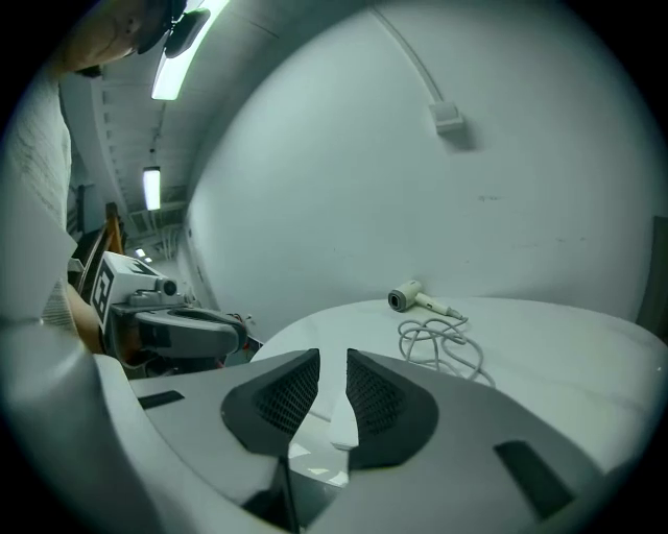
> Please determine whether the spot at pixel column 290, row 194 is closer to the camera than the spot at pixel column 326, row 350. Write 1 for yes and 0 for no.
0
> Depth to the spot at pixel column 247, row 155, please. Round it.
Looks like 33 inches.
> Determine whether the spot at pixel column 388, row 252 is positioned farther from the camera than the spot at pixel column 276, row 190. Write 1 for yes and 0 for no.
0
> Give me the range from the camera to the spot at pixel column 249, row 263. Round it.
46 inches, roughly.
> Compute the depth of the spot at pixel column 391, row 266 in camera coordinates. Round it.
It's roughly 22 inches from the lens.
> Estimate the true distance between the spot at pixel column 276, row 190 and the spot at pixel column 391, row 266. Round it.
Roughly 28 inches in a straight line.
